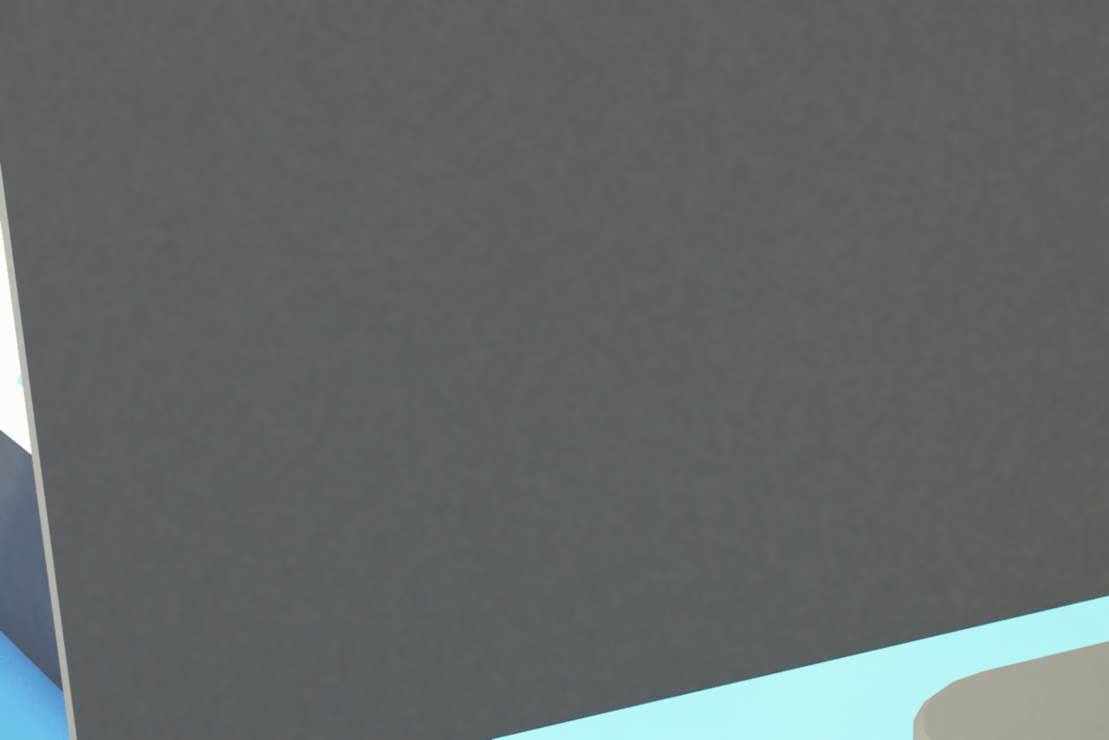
pixel <136, 327> depth (from camera): 30.3 centimeters
farther target (pixel <580, 191>, pixel <518, 737>): pixel <518, 737>
true distance pixel <518, 737> to pixel <580, 191>: 19.7 centimeters
distance from pixel <136, 327> to pixel <205, 406>: 1.5 centimeters
pixel <698, 519> to pixel <220, 676> dist: 7.2 centimeters
